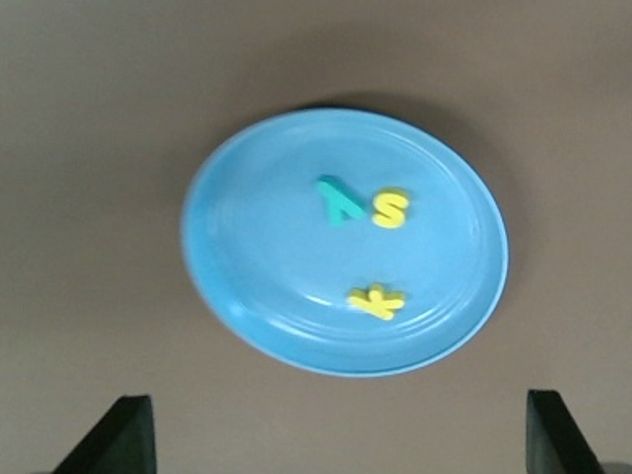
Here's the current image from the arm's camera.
Relative to the jaws, the side-to-side position of the blue plate near <343, 280> is 1.6 cm left.
Ignoring sideways offset, the blue plate near <343, 280> is ahead of the fingertips along the gripper's pointing direction by 24.8 cm.
